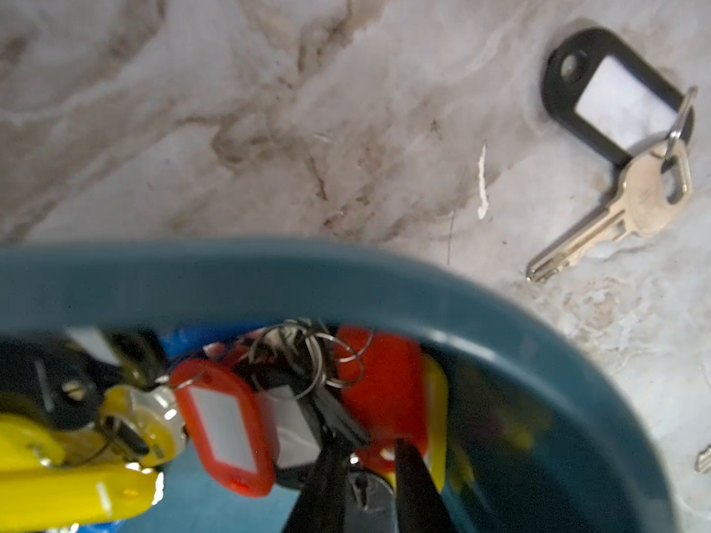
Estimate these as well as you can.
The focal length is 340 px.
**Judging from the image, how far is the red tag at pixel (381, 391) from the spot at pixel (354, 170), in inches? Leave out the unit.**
2.1

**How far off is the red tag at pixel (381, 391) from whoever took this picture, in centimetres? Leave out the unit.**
8.8

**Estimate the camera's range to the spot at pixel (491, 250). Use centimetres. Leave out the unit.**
9.4

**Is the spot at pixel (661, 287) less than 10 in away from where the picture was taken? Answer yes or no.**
Yes.

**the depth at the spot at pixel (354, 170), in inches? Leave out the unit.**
3.4

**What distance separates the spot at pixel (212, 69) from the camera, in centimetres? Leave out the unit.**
7.9

